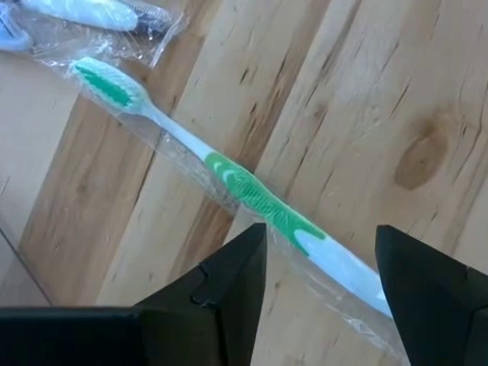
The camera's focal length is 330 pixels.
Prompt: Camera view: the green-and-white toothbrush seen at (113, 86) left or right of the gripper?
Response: Aligning the TCP with the green-and-white toothbrush seen at (113, 86) requires a shift to the left.

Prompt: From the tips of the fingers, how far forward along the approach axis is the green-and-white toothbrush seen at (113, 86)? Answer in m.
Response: Along the tool axis, the green-and-white toothbrush seen at (113, 86) sits beyond the tool tip by 0.049 m.

